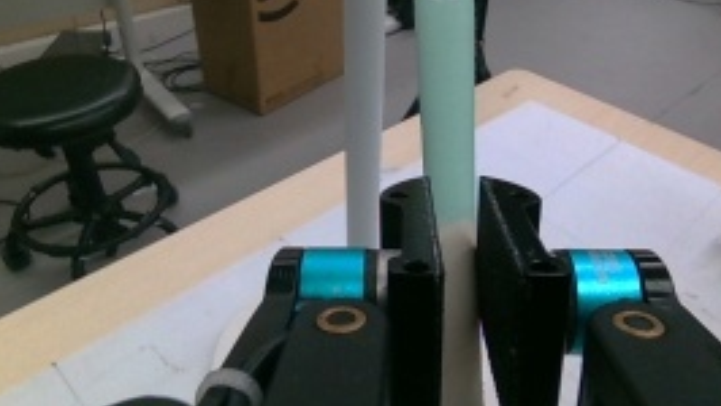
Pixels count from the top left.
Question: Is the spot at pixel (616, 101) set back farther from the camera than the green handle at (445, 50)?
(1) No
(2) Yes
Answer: 2

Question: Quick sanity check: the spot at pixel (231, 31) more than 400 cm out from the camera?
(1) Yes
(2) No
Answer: 2

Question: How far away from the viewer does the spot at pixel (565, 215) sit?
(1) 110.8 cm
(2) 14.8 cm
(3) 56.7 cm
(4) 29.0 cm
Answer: 3

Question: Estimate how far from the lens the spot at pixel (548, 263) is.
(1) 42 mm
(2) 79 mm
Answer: 2

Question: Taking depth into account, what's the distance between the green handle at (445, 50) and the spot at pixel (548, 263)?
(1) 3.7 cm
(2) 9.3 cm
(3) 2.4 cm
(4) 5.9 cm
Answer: 4

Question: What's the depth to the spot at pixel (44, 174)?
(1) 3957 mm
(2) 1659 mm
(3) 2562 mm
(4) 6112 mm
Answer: 2

